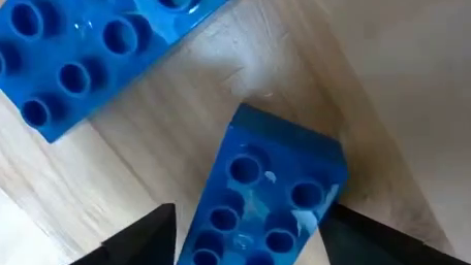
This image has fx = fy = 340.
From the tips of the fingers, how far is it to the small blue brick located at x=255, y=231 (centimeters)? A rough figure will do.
2

